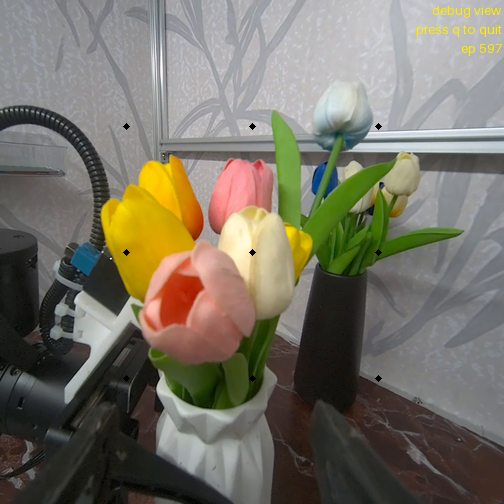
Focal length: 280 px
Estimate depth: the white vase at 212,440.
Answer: roughly 15.8 centimeters
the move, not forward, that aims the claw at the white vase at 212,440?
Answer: 0.2 centimeters right and 7.0 centimeters down
